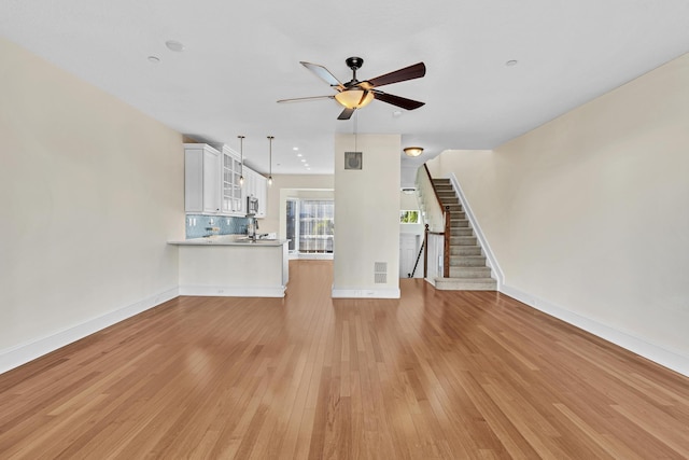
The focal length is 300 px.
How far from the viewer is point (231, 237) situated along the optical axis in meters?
7.22

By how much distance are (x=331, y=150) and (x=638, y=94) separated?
15.0 ft

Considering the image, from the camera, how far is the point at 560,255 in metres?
4.22

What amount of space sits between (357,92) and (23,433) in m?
3.23

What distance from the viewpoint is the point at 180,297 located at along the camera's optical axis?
5082 mm

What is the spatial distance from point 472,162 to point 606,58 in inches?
179

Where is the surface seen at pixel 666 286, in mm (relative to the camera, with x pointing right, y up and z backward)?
(3013, -523, -2842)

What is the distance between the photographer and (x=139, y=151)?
4.15m

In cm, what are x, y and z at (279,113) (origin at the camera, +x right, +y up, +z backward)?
(-89, 159, -416)

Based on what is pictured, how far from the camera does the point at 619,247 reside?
3.30 m

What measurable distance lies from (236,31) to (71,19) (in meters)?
1.20

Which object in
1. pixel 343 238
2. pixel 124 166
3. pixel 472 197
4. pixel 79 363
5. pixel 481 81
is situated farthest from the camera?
pixel 472 197

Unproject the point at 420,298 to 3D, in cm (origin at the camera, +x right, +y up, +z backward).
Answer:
(130, -118, -520)

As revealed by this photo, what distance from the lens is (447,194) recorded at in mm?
8062

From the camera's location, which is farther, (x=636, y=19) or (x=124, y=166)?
(x=124, y=166)

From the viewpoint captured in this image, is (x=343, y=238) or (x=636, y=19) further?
(x=343, y=238)

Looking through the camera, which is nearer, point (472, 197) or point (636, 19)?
point (636, 19)

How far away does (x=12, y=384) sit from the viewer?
2.36 metres

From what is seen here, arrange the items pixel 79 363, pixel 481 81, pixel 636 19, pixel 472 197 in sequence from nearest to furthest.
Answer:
pixel 636 19
pixel 79 363
pixel 481 81
pixel 472 197

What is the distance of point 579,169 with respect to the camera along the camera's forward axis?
388cm

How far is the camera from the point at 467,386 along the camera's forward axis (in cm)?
238

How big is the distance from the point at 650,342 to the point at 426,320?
85.4 inches

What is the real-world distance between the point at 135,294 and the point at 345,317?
9.43 feet
